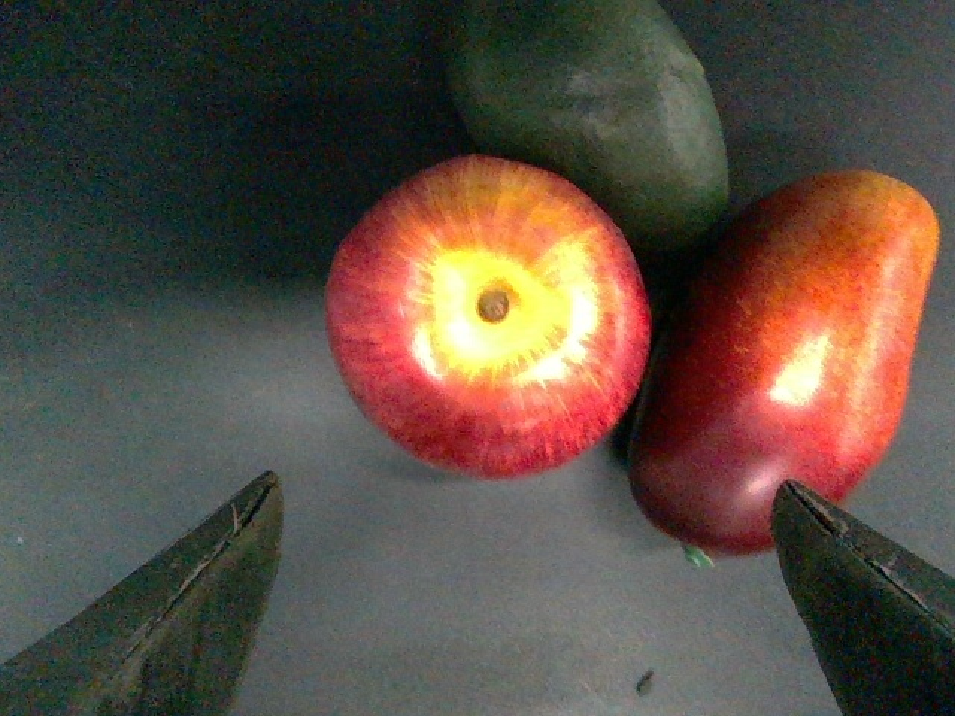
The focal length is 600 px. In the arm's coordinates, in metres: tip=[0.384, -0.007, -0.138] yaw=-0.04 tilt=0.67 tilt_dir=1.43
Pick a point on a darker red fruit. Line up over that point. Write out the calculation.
Darker red fruit: at (785, 360)
Where the gripper would land: (506, 489)
Gap right in the image ≈ 0.069 m
Gap up in the image ≈ 0.031 m
Image right, in the arm's axes = (cos(yaw), sin(yaw)) = (cos(-0.04), sin(-0.04)) = (0.999, -0.040)
Image up, in the arm's axes = (-sin(yaw), cos(yaw)) = (0.040, 0.999)
Move = gap right × image right + gap up × image up = 0.069 × (0.999, -0.040) + 0.031 × (0.040, 0.999) = (0.070, 0.028) m
Goal = tip + move = (0.384, -0.007) + (0.070, 0.028) = (0.454, 0.021) m
Distance to move = √(0.070² + 0.028²) = 0.075 m
Lined up before the move (within 0.02 m)? 0.075 ≥ 0.02, so no
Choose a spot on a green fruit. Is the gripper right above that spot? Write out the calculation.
Green fruit: at (588, 106)
Where the gripper would land: (506, 489)
Gap right in the image ≈ 0.019 m
Gap up in the image ≈ 0.088 m
Image right, in the arm's axes = (cos(yaw), sin(yaw)) = (cos(-0.04), sin(-0.04)) = (0.999, -0.040)
Image up, in the arm's axes = (-sin(yaw), cos(yaw)) = (0.040, 0.999)
Move = gap right × image right + gap up × image up = 0.019 × (0.999, -0.040) + 0.088 × (0.040, 0.999) = (0.023, 0.087) m
Goal = tip + move = (0.384, -0.007) + (0.023, 0.087) = (0.407, 0.080) m
Distance to move = √(0.023² + 0.087²) = 0.090 m
Lined up (within 0.02 m)? 0.090 ≥ 0.02, so no
